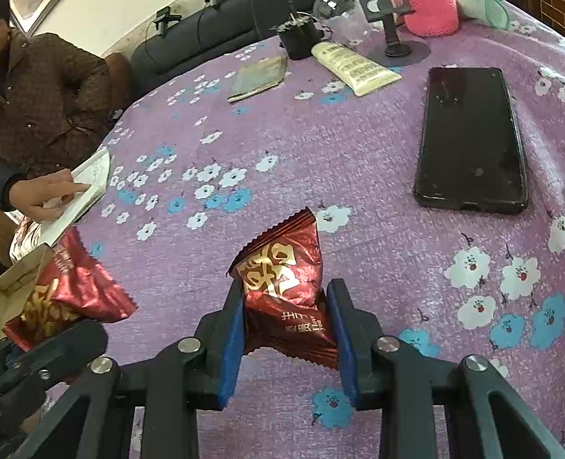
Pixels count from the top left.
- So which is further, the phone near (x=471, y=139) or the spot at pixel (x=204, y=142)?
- the spot at pixel (x=204, y=142)
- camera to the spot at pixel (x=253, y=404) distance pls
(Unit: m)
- ~0.143 meters
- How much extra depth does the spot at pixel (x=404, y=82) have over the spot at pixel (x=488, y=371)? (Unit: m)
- ~0.191 meters
